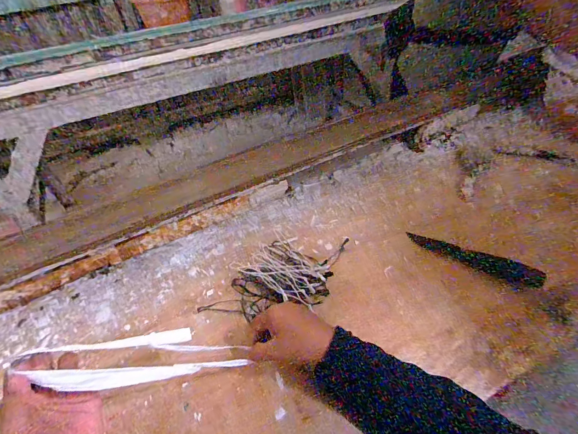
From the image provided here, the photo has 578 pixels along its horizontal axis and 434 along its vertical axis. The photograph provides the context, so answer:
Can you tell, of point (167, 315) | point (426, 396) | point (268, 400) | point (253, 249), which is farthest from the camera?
point (253, 249)

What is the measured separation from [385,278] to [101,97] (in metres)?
1.28

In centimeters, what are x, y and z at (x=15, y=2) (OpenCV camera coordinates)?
(-154.5, -121.3, 178.2)

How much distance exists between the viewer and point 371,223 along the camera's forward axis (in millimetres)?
601

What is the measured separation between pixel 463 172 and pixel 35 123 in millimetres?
1451

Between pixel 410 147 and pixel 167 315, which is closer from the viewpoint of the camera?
pixel 167 315

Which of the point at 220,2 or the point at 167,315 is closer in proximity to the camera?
the point at 167,315

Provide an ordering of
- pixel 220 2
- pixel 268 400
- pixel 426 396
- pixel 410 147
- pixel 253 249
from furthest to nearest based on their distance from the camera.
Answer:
pixel 220 2 → pixel 410 147 → pixel 253 249 → pixel 268 400 → pixel 426 396

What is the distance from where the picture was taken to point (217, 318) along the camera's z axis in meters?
0.48

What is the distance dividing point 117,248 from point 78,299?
99 mm

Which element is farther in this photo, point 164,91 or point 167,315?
point 164,91

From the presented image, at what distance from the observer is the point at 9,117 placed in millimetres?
1157

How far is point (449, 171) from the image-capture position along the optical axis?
2.259 feet

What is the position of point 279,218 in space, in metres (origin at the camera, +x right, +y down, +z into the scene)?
(-0.019, 0.002, 0.622)

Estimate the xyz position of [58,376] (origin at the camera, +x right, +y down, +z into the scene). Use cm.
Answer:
(-19.7, 13.6, 26.9)

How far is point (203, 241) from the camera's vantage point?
1.926 ft

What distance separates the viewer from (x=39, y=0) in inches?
71.56

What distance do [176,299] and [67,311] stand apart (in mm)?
173

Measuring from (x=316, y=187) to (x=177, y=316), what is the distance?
364 millimetres

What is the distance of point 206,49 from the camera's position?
1.41 meters

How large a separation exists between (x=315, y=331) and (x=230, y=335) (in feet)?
0.41

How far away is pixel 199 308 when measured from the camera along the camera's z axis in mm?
492

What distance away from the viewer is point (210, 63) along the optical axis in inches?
53.40
